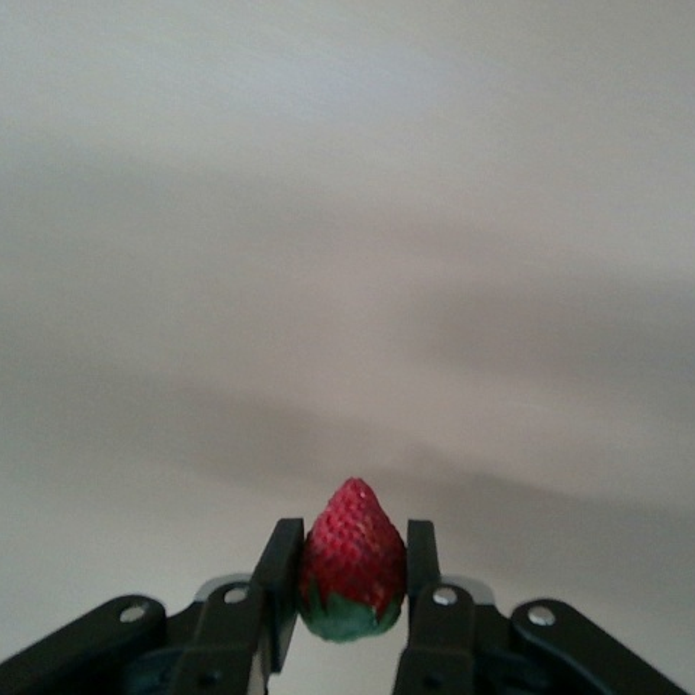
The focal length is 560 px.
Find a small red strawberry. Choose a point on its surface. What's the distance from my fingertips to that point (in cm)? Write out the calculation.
Where the fingertips would meet: at (357, 553), depth ≈ 16.4 cm
Small red strawberry: at (354, 558), depth ≈ 12.9 cm
Forward = object depth - fingertip depth = 12.9 - 16.4 = -3.5 cm
Right of the fingertips ≈ 0.1 cm
Down from the fingertips ≈ -1.2 cm
Straight-line distance = √(forward² + right² + down²) = √((-3.5)² + 0.1² + (-1.2)²) = 3.7 cm
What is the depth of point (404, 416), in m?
0.211
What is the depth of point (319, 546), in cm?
13.4
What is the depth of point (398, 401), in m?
0.210
